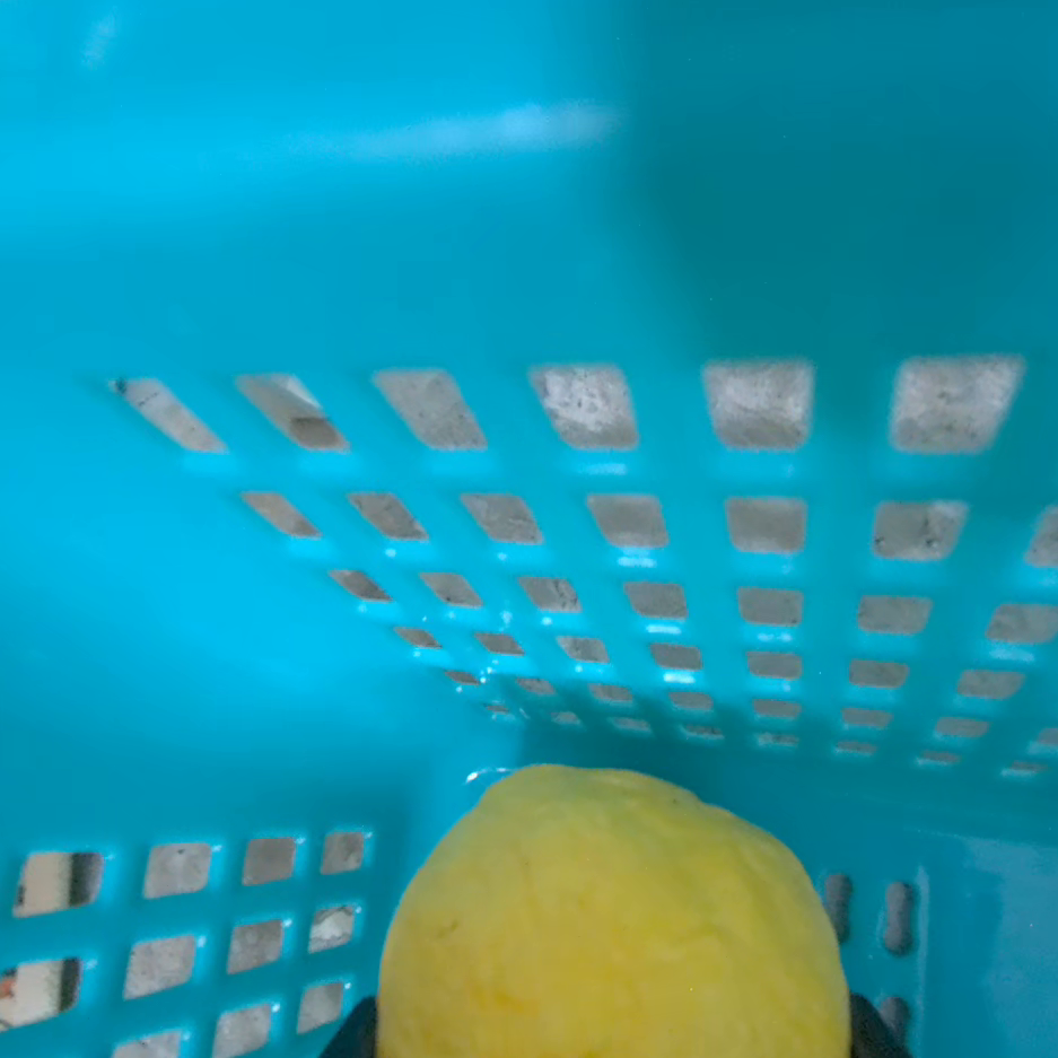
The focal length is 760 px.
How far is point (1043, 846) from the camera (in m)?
0.11
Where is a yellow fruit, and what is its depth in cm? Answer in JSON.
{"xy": [612, 1043], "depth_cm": 6.9}
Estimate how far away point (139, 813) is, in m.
0.09
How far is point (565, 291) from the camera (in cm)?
3.9
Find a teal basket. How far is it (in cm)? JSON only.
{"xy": [220, 394], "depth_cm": 5.2}
